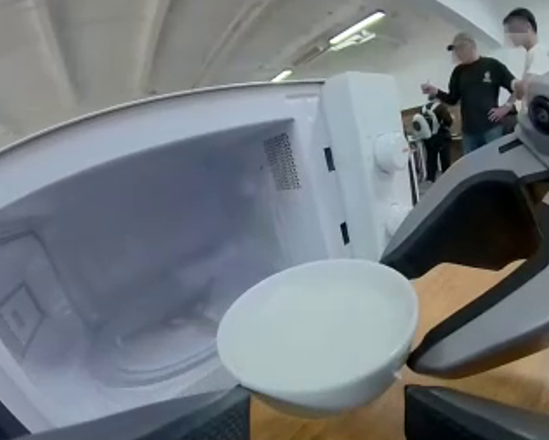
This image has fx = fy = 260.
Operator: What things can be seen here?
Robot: There is a white bowl, an open white microwave, black and grey gripper parts, a wooden surface, ceiling lights and some people in the background.
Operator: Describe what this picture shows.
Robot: A gripper holds a white bowl in front of an open white microwave on a wooden surface, with people standing in the background.
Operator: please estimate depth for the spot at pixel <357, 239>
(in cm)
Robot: 27.5 centimetres
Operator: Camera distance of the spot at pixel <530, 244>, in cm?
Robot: 10.9 centimetres
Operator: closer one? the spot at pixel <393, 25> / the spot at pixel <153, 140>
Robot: The spot at pixel <153, 140>
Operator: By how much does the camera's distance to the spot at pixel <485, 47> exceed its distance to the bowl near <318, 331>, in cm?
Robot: 273.4 centimetres
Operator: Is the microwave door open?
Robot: Yes, the microwave is open and its inside can be seen.
